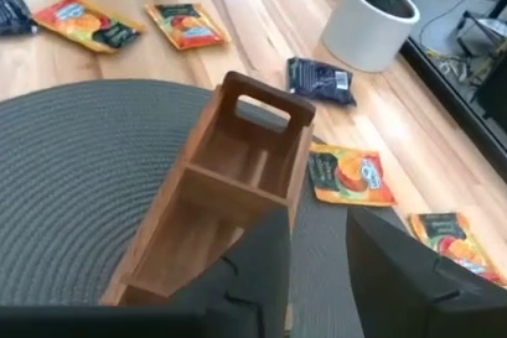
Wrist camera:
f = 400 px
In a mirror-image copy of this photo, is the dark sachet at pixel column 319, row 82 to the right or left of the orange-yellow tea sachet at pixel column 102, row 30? Left.
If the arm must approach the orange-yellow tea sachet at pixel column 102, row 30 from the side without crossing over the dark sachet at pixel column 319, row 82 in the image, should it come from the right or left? Left.
